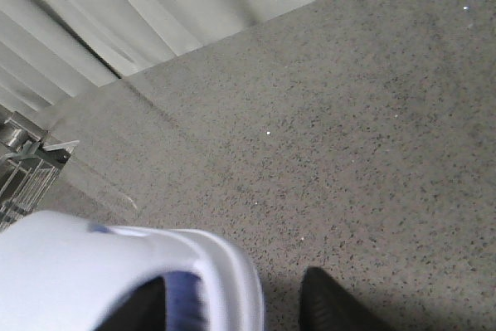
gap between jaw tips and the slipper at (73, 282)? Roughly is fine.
47 mm
